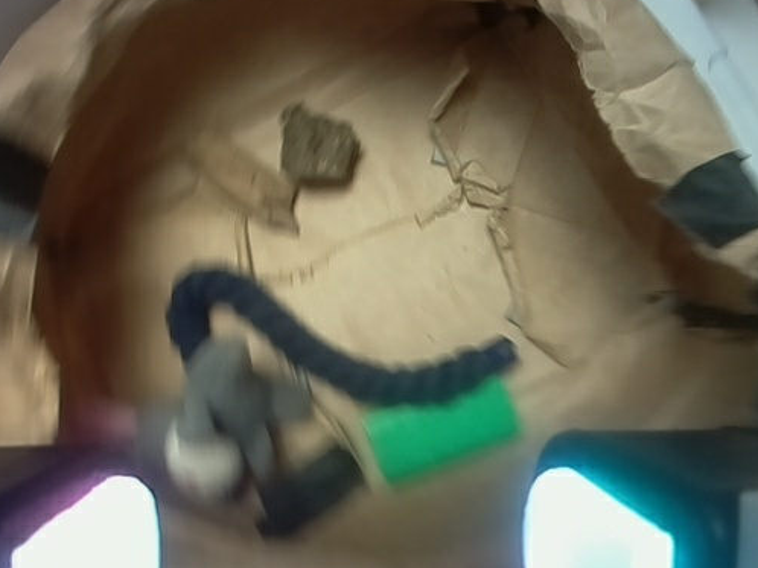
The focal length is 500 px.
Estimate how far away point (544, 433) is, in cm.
20.8
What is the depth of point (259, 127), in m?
0.24
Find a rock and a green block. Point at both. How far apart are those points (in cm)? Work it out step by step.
Rock: at (321, 146), depth ≈ 22.1 cm
Green block: at (442, 433), depth ≈ 20.6 cm
Gap in the image plane ≈ 13.2 cm
Depth gap = 22.1 - 20.6 = 1.5 cm
Distance = sqrt(gap in the image plane^2 + depth gap^2) = sqrt(13.2^2 + 1.5^2) = 13.3 cm
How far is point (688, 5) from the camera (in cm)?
21.2
